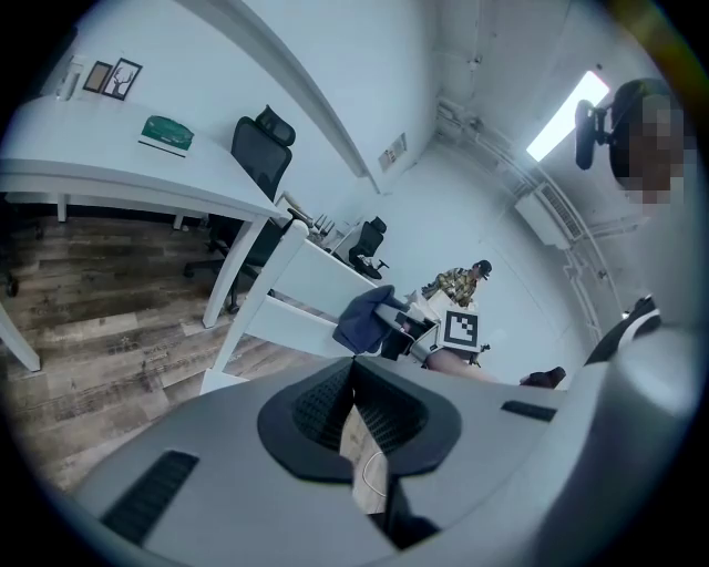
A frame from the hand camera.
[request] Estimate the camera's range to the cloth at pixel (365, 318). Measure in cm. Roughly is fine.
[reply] around 33 centimeters
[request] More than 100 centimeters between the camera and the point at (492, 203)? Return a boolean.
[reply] true
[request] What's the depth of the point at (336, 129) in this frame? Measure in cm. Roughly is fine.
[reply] around 132 centimeters
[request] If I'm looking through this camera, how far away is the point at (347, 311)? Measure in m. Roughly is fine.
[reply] around 0.34 meters
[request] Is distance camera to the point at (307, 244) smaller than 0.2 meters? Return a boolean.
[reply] false
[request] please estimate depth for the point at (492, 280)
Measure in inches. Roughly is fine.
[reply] around 88 inches
